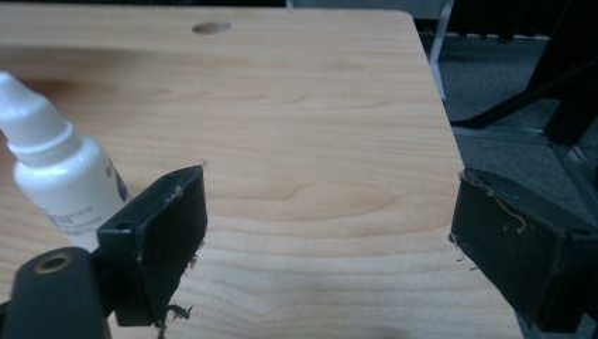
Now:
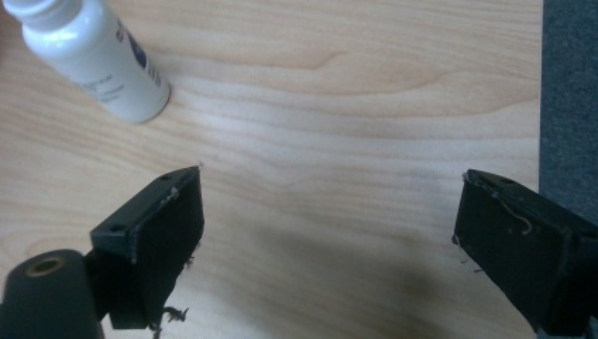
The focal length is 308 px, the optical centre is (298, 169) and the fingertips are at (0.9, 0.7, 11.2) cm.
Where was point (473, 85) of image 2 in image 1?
[423, 205]
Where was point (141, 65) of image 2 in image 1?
[122, 199]
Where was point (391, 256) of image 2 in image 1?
out of view
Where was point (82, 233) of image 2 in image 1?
out of view
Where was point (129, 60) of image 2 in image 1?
[112, 193]
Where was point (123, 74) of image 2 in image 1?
[103, 206]
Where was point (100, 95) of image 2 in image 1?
[74, 227]
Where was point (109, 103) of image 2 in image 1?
[80, 236]
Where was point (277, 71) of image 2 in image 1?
[250, 202]
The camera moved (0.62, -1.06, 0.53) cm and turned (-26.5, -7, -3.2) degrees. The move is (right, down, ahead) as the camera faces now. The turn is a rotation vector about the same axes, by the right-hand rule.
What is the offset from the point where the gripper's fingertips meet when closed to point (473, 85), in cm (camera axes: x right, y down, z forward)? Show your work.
In image 1: (423, 205)
Lens distortion: small
Corrected for the turn = (423, 205) rotated by (26.5, 7, 3.2) degrees = (480, 65)
Disparity in y = 65 - 85 = -20 px
Pixels from centre = 65 - 169 = -104 px
Depth = (focal length * move down - pixels from centre * move ahead) / disparity = (308 * (-1.06) - (-104) * 0.53) / (-20) = (-326.48 - (-55.12)) / (-20) = -271.36 / (-20) = 13.6 cm
Right of the camera = (x - centre x) * depth / focal length = (473 - 298) * 13.6 / 308 = 7.7 cm
Down from the camera = (y - centre y) * depth / focal length = (85 - 169) * 13.6 / 308 = -3.7 cm
From the fingertips = (right, down, depth) - fingertips = (7.7, -3.7, 13.6) - (0.9, 0.7, 11.2) = (6.8, -4.4, 2.4) cm
Is that point where the fingertips would close? no
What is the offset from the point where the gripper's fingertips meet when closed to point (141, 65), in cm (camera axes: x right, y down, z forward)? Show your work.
In image 1: (122, 199)
Lens distortion: small
Corrected for the turn = (122, 199) rotated by (26.5, 7, 3.2) degrees = (162, 44)
Disparity in x = 162 - 141 = 21 px
Pixels from centre = 162 - 298 = -136 px
Depth = (focal length * move right - pixels from centre * move ahead) / disparity = (308 * 0.62 - (-136) * 0.53) / 21 = (190.96 - (-72.08)) / 21 = 263.04 / 21 = 12.5 cm
Right of the camera = (x - centre x) * depth / focal length = (141 - 298) * 12.5 / 308 = -6.4 cm
Down from the camera = (y - centre y) * depth / focal length = (65 - 169) * 12.5 / 308 = -4.2 cm
From the fingertips = (right, down, depth) - fingertips = (-6.4, -4.2, 12.5) - (0.9, 0.7, 11.2) = (-7.3, -4.9, 1.3) cm
Is that point where the fingertips would close? no
